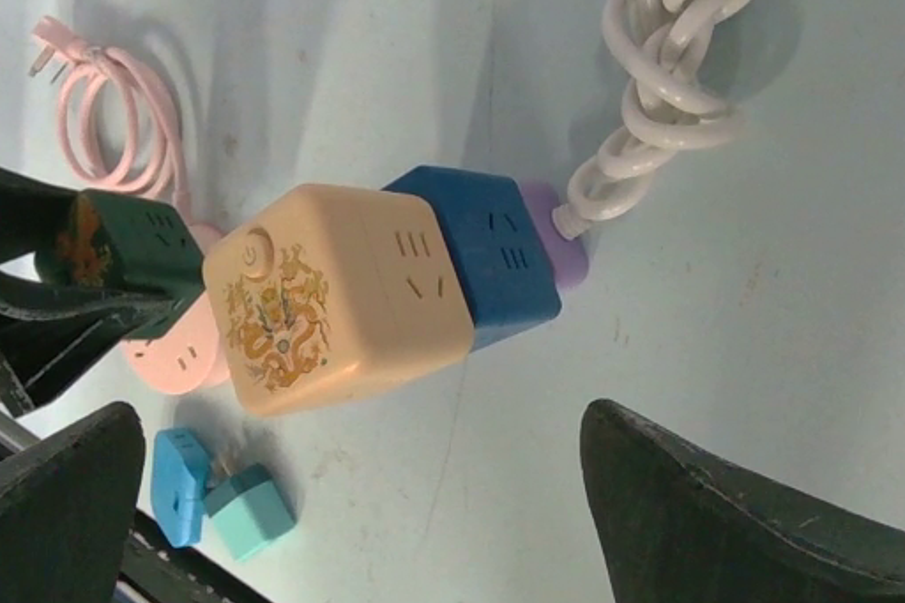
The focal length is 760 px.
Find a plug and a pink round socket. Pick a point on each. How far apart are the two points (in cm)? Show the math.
Plug: at (502, 267), depth ≈ 26.5 cm
Pink round socket: at (175, 361), depth ≈ 44.7 cm
Offset in the image plane ≈ 16.4 cm
Depth offset = 44.7 - 26.5 = 18.2 cm
Distance = √(offset in the image plane² + depth offset²) = √(16.4² + 18.2²) = 24.5 cm
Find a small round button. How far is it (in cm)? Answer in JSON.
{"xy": [258, 243], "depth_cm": 21.9}
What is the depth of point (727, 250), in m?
0.28
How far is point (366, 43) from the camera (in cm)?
36.8
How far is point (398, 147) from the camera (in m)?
0.36
